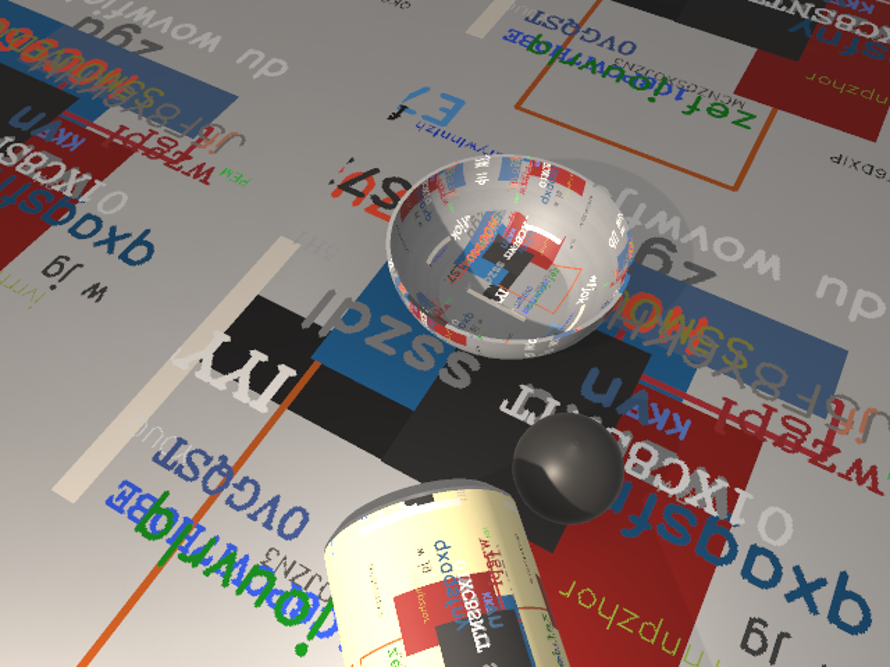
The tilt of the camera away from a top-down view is 34 deg.
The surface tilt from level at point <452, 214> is 53 deg.
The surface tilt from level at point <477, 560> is 20 deg.
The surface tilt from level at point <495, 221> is 45 deg.
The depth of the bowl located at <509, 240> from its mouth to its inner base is 2.8 centimeters.
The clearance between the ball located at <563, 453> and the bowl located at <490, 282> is 2.1 centimeters.
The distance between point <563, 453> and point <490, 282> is 9.0 centimeters.
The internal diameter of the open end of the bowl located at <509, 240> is 8.1 centimeters.
